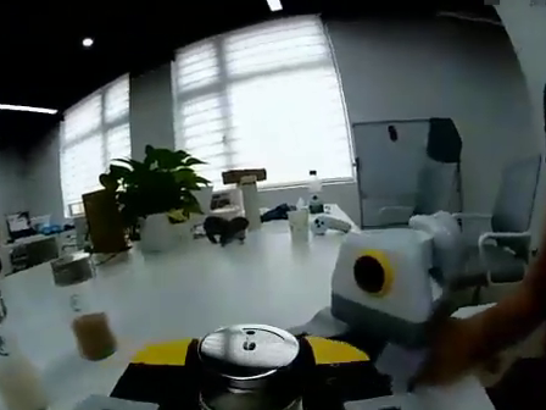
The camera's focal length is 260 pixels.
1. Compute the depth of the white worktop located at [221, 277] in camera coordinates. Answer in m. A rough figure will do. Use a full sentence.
Judging by eye, the white worktop located at [221, 277] is 0.49 metres from the camera.
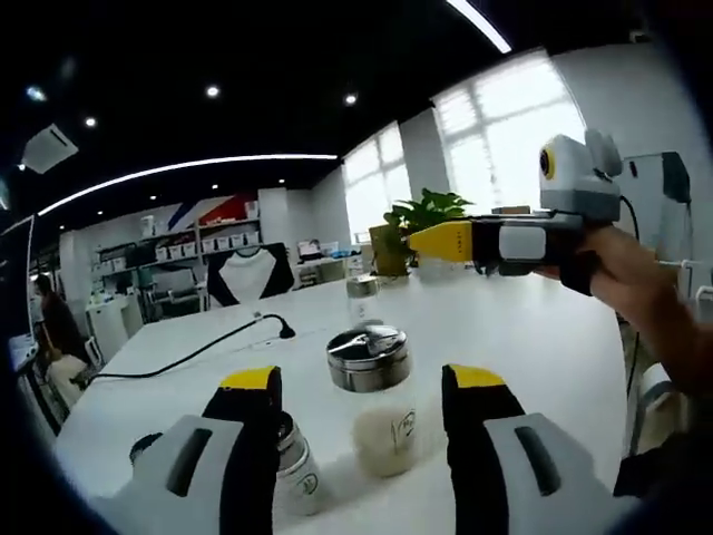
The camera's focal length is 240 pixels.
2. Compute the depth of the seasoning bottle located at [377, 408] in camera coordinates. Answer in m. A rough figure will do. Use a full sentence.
Judging by eye, the seasoning bottle located at [377, 408] is 0.12 metres from the camera.
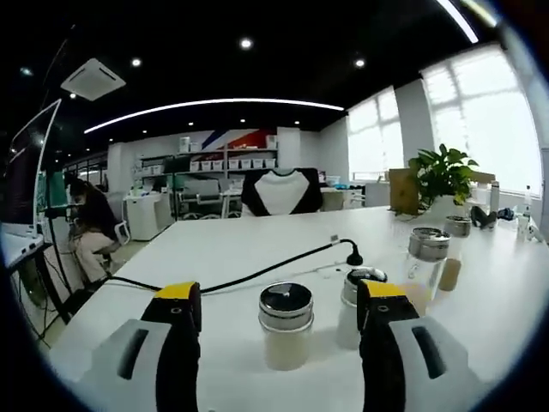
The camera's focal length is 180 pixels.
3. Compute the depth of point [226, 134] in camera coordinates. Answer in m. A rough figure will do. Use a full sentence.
Judging by eye, point [226, 134] is 4.78 metres from the camera.
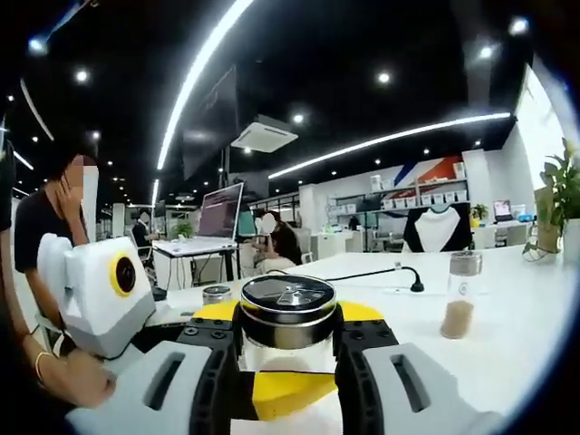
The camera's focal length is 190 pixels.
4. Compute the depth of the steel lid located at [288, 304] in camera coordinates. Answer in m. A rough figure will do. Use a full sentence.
Judging by eye, the steel lid located at [288, 304] is 0.09 metres from the camera.
